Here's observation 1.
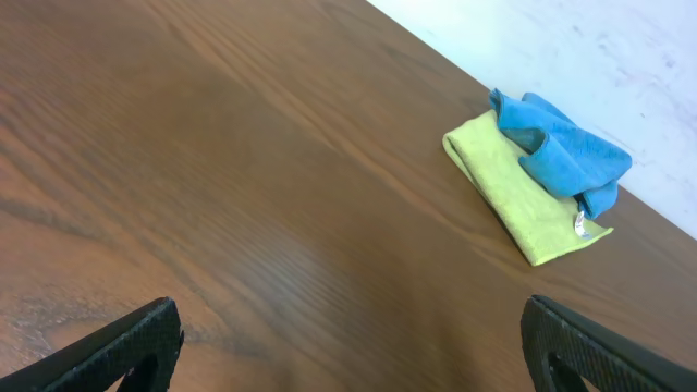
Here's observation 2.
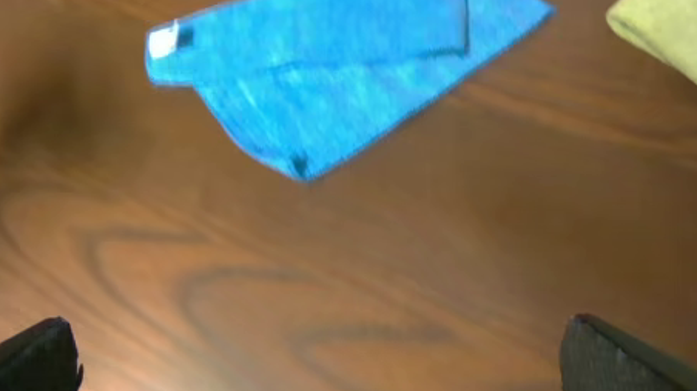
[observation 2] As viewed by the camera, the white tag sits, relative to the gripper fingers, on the left.
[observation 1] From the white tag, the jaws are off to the left as seen in the photo.
